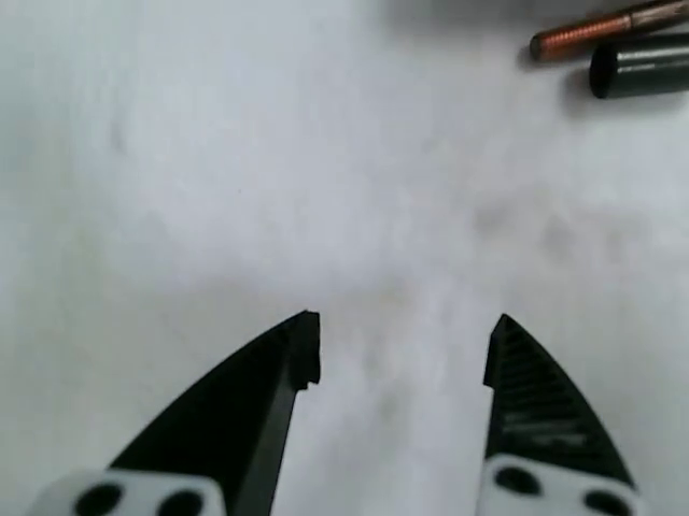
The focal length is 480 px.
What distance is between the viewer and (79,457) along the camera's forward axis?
155mm

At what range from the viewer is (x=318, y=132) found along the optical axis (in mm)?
171

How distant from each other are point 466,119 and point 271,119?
69mm

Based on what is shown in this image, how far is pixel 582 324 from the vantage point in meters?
0.16

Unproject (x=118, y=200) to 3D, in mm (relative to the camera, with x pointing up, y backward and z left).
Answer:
(20, -169, 78)

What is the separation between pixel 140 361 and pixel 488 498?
12.5 centimetres

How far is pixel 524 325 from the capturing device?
157 mm

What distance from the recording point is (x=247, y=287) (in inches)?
6.40

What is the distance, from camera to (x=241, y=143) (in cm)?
17.1

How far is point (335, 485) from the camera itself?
0.495ft

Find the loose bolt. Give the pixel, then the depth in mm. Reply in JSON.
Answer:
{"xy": [599, 28], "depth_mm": 161}

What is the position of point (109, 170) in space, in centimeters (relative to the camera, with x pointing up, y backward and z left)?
(3.1, -17.1, 8.3)

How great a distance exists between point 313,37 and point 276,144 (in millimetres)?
43

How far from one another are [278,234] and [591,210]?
10.5 cm

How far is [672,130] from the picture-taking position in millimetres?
167
